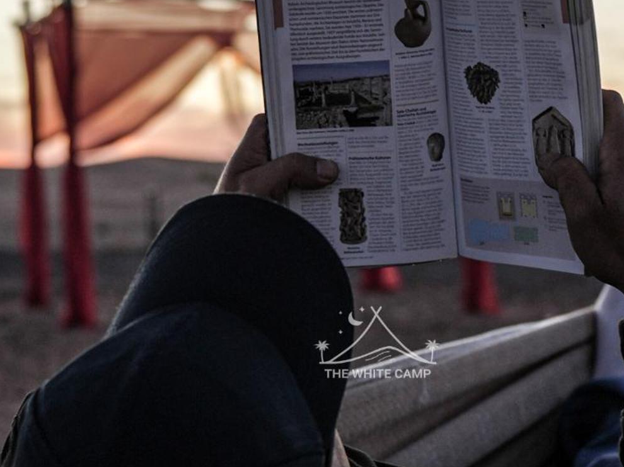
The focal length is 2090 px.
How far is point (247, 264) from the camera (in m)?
1.25
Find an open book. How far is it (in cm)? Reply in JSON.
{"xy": [434, 101], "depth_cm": 141.3}
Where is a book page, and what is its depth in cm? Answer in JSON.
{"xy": [515, 99], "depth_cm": 139.1}
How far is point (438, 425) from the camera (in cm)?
186.7
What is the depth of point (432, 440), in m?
1.82
